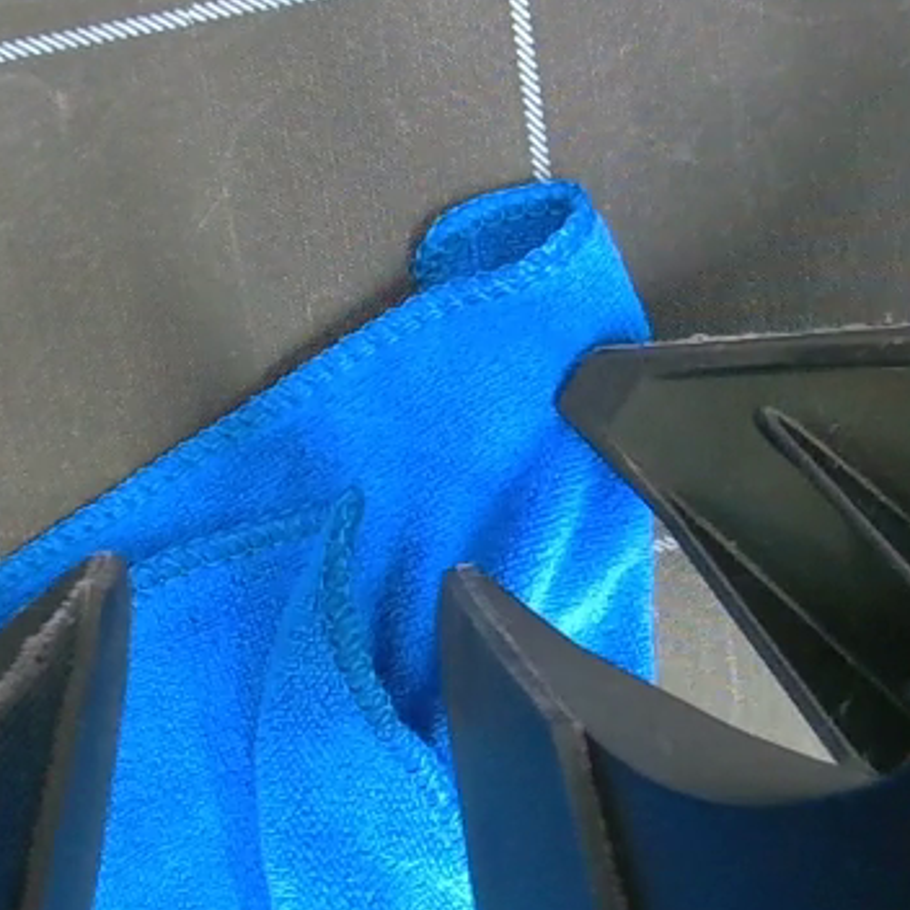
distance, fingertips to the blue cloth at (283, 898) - 0.073 m.
